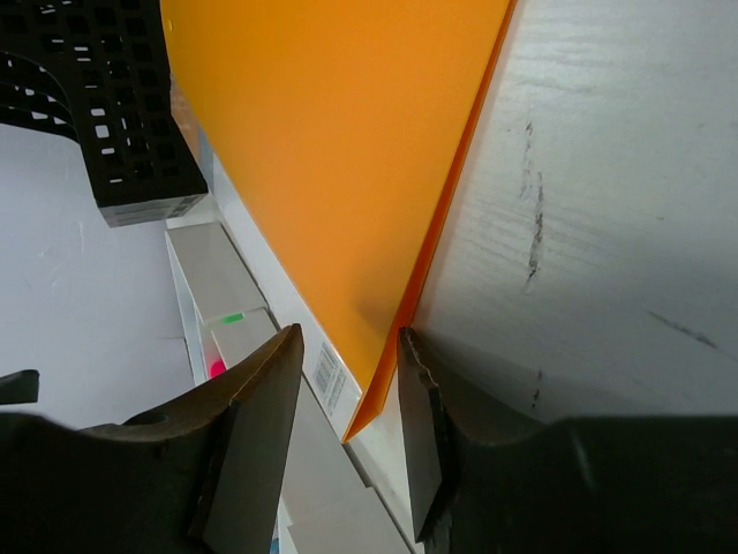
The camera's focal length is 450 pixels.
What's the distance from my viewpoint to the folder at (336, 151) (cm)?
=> 15.4
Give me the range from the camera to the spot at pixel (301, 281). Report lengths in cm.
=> 19.8
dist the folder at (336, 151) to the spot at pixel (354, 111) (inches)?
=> 0.7
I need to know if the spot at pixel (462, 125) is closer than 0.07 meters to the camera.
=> no
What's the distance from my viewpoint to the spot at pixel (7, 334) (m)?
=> 0.804
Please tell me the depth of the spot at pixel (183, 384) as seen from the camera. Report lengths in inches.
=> 40.6
